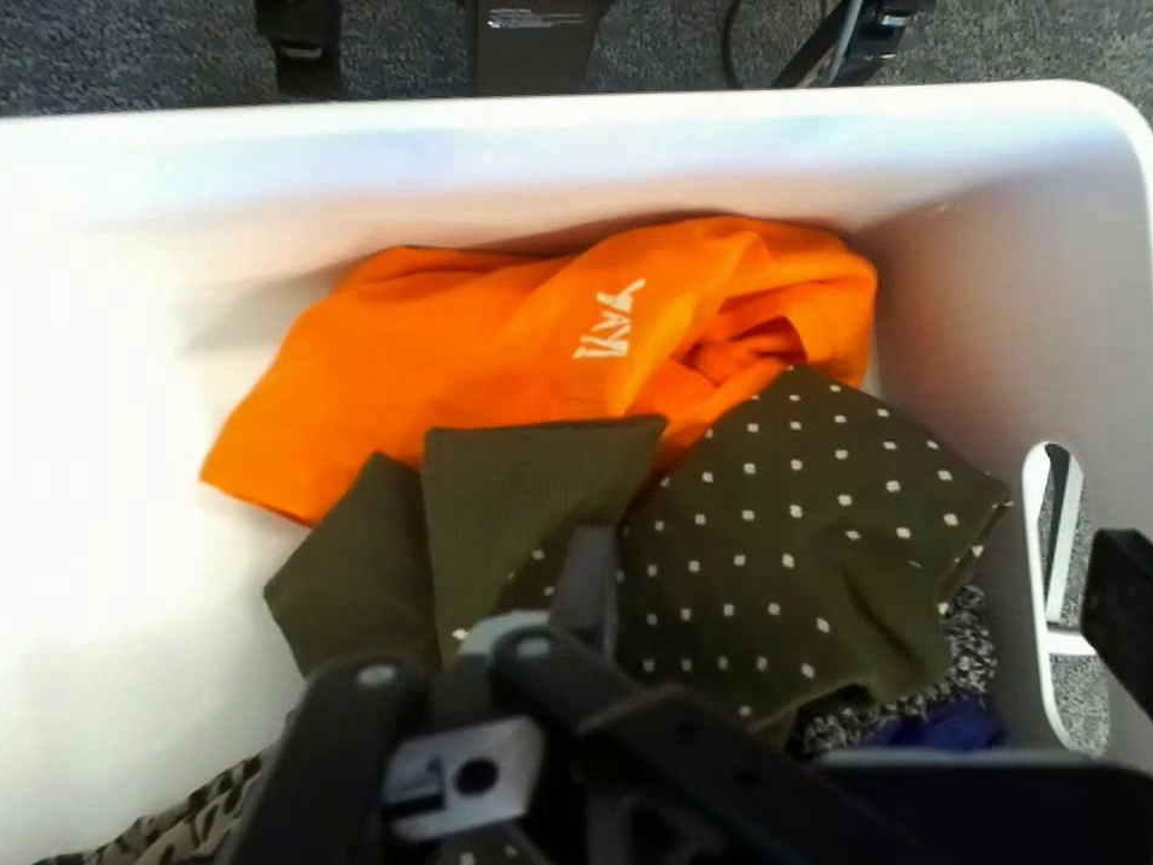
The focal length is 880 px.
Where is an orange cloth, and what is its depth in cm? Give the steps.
Pixel: (481, 347)
Opposite edges: (234, 408), (876, 287)
Apparent span = √((876 − 234)² + (408 − 287)²) = 653 px
True span ≈ 22.2 cm
Depth = focal length × true span ÷ apparent span = 880 × 22.2 ÷ 653 = 29.9 cm
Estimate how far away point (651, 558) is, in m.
0.279
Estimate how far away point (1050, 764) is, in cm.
9.6
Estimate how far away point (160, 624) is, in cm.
31.6
